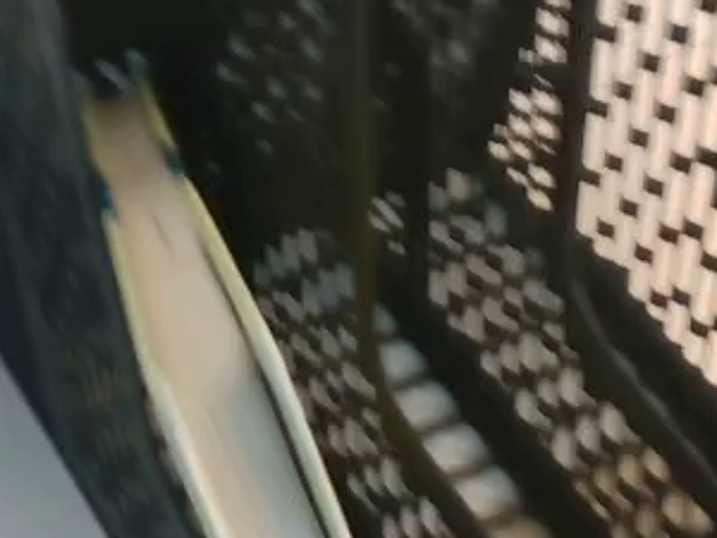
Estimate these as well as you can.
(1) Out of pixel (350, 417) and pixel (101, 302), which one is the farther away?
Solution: Pixel (350, 417)
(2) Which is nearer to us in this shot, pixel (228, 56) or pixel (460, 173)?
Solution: Pixel (228, 56)
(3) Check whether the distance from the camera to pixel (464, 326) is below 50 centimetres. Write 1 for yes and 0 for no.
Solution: 0
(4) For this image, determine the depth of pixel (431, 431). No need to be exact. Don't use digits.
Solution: Sixty-one centimetres
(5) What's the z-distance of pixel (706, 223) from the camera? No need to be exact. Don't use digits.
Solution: Fifty-seven centimetres
